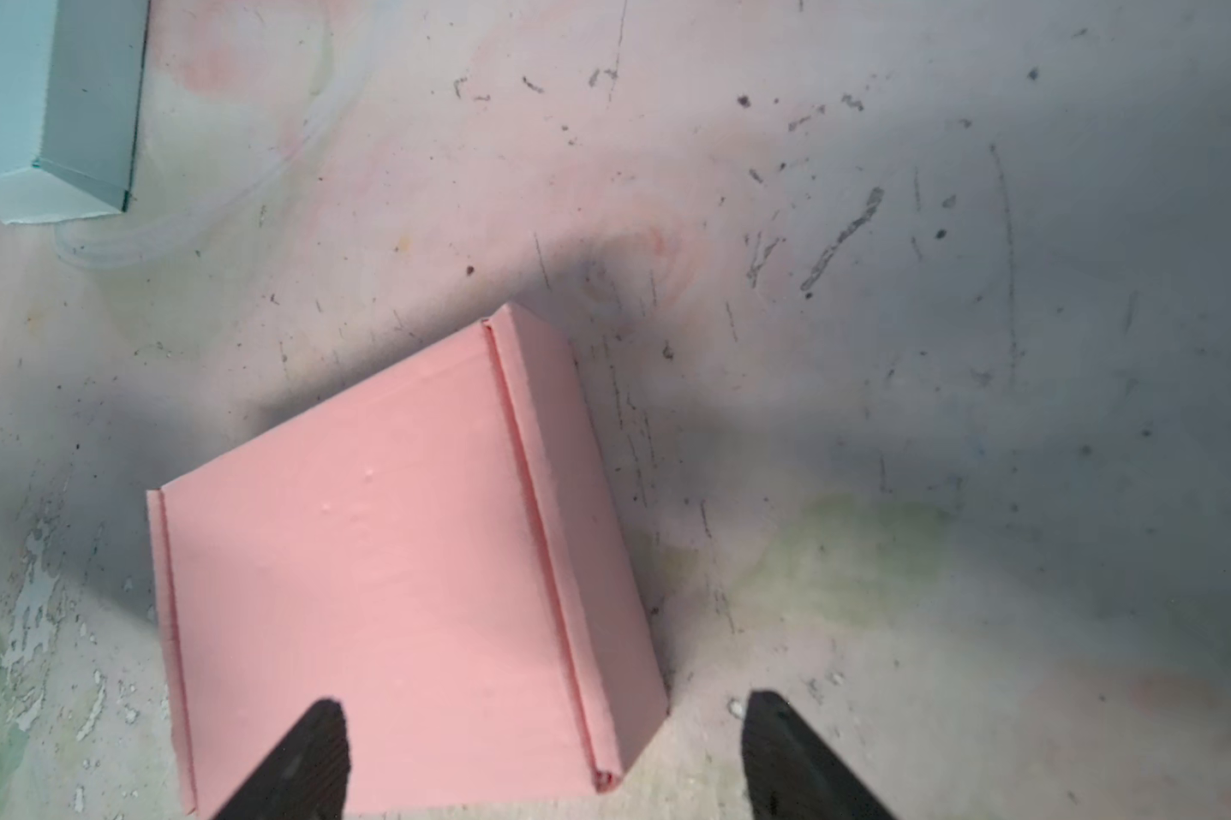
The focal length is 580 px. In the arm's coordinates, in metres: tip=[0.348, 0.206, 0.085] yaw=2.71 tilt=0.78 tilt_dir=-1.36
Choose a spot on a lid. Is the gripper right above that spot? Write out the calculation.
Lid: at (403, 569)
Spot straight below the gripper: (623, 658)
Gap right in the image ≈ -0.058 m
Gap up in the image ≈ 0.015 m
Image right, in the arm's axes = (cos(yaw), sin(yaw)) = (cos(2.71), sin(2.71)) = (-0.908, 0.418)
Image up, in the arm's axes = (-sin(yaw), cos(yaw)) = (-0.418, -0.908)
Move = gap right × image right + gap up × image up = -0.058 × (-0.908, 0.418) + 0.015 × (-0.418, -0.908) = (0.046, -0.038) m
Goal = tip + move = (0.348, 0.206) + (0.046, -0.038) = (0.394, 0.168) m
Distance to move = √(0.046² + (-0.038)²) = 0.060 m
Lined up (within 0.02 m)? 0.060 ≥ 0.02, so no
